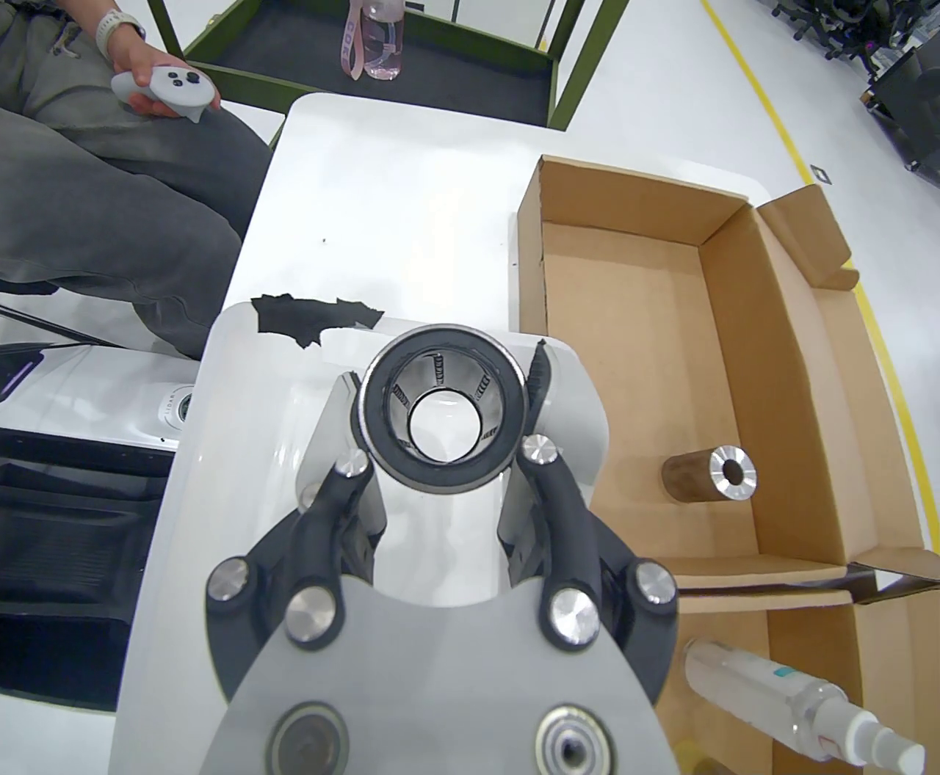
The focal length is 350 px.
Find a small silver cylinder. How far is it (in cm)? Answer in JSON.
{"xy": [720, 472], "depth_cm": 23.5}
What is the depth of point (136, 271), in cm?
38.8
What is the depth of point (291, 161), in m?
0.340
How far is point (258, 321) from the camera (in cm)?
19.1
